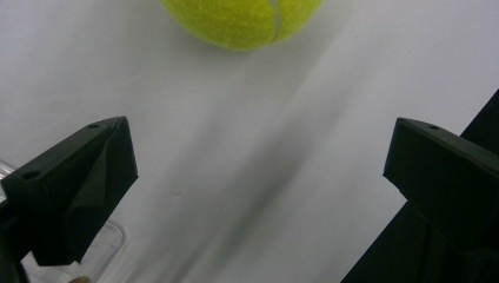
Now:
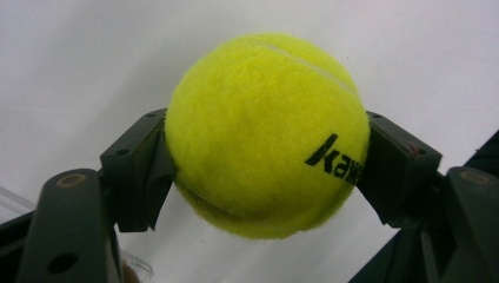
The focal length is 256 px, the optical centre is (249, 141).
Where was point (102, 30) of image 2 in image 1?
out of view
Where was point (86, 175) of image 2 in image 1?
on the gripper
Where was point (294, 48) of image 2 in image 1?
out of view
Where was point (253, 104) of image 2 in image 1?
out of view
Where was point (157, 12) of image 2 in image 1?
out of view
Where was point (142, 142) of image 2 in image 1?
on the gripper
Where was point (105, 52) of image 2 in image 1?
out of view
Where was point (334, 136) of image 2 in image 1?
out of view
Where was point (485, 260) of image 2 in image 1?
on the gripper
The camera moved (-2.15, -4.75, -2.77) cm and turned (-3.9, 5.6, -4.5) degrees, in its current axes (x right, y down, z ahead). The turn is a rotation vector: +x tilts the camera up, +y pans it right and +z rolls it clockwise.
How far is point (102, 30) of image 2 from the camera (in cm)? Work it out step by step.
Match in image 1: out of view, so can't triangulate
Depth: about 12.1 cm
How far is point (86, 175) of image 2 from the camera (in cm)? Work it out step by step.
Match in image 1: it moves with the camera, so can't triangulate
Depth: about 7.1 cm
